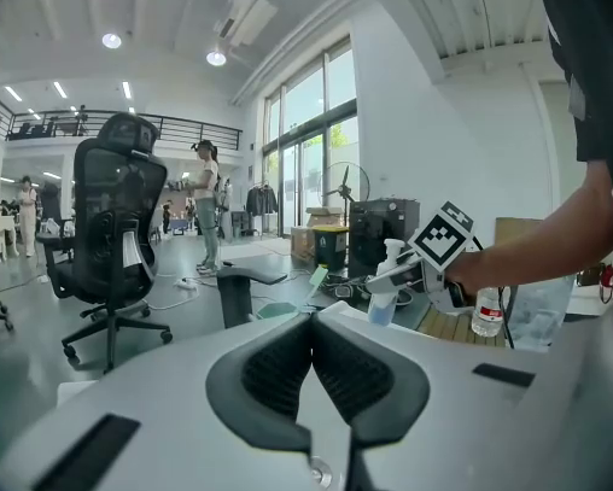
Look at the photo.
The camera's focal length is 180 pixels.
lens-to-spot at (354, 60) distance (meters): 2.26
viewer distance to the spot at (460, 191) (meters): 1.68
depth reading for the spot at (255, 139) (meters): 5.24
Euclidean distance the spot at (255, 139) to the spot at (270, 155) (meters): 0.81
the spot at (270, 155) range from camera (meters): 5.27
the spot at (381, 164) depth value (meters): 2.37
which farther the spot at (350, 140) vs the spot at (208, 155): spot at (350, 140)
